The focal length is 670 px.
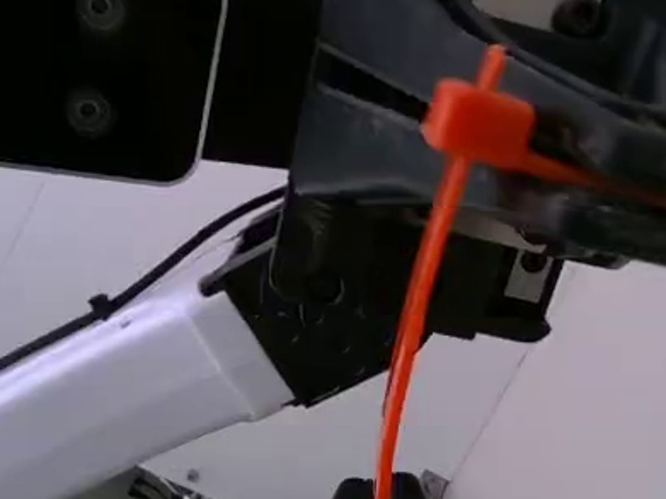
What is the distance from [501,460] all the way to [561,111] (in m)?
0.755

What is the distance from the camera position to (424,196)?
85 millimetres

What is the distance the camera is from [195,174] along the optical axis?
78.0 centimetres

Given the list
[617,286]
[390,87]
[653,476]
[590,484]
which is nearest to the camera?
[390,87]

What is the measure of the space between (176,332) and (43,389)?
0.058 m

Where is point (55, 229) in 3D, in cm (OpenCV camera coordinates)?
(-31.4, -2.3, 78.2)

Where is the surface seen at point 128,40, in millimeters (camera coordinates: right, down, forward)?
(-35, -36, 119)

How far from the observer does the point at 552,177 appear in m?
0.059

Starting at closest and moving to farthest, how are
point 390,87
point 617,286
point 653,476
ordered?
point 390,87
point 653,476
point 617,286

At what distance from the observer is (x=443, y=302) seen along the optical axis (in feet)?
0.495

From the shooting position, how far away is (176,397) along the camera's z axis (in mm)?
241

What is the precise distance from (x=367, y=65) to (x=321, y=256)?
0.046 metres

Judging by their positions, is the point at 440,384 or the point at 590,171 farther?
the point at 440,384

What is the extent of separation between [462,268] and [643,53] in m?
0.060

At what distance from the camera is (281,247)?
0.137 meters

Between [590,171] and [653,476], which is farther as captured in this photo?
[653,476]

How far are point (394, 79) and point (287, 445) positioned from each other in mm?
792

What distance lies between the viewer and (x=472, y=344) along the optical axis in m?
0.821

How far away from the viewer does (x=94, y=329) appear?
0.857 feet

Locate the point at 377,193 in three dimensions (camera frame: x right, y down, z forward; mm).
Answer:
(7, -8, 97)

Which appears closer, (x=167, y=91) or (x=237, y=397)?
(x=167, y=91)

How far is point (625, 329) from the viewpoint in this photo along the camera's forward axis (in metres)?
0.646
